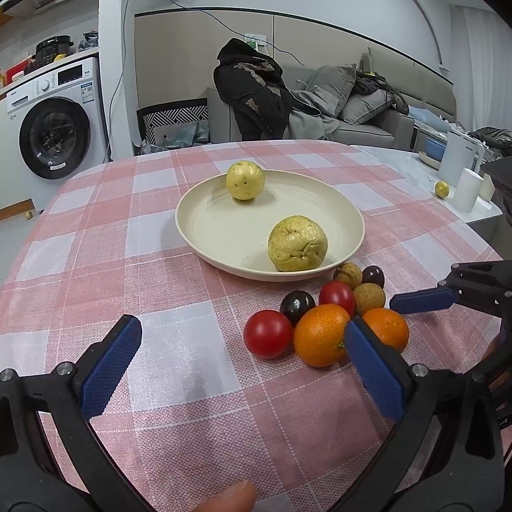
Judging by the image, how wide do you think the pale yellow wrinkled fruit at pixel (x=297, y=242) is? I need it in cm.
5 centimetres.
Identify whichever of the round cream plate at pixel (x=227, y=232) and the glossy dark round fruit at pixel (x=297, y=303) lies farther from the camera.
The round cream plate.
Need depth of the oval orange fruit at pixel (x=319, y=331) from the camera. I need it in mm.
127 millimetres.
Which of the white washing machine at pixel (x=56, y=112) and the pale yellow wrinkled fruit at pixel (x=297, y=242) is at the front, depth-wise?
The pale yellow wrinkled fruit.
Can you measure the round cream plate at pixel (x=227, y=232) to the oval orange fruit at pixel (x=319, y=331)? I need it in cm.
15 centimetres.
